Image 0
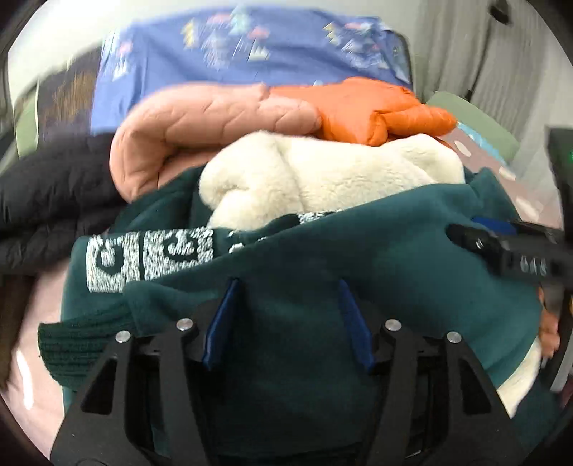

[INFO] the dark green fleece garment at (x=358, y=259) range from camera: 12.2 centimetres
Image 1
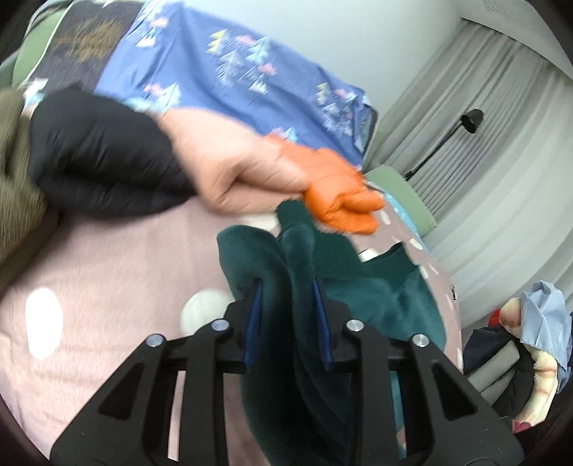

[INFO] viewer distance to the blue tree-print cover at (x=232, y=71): 73.5 centimetres
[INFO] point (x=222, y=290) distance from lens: 22.0 centimetres
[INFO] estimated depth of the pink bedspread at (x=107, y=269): 16.3 centimetres
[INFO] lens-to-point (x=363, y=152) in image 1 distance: 126.4 centimetres
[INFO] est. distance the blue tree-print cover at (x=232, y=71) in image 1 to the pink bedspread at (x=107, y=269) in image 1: 90.4 centimetres
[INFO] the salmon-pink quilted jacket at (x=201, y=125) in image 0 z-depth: 14.4 centimetres
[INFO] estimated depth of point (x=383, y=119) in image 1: 143.0 centimetres
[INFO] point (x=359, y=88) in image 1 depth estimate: 111.4 centimetres
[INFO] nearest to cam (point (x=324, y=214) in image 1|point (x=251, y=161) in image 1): point (x=251, y=161) in image 1
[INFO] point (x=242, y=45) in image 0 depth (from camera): 60.1 centimetres
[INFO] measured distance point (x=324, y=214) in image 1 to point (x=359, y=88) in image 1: 117.3 centimetres
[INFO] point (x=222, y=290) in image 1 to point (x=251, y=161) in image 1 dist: 16.7 centimetres
